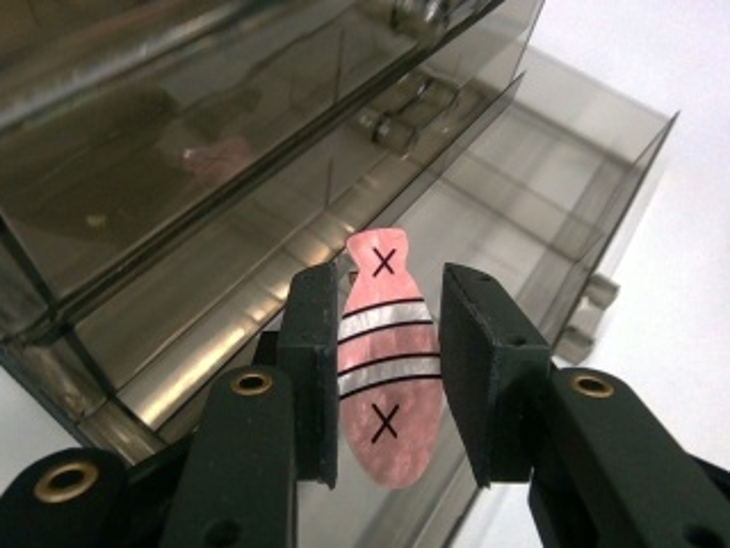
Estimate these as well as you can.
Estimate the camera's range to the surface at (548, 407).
70 millimeters

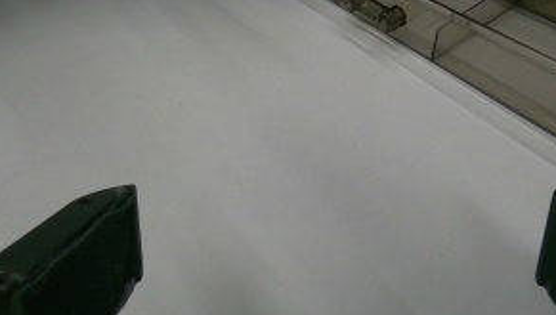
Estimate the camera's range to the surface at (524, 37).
202 millimeters

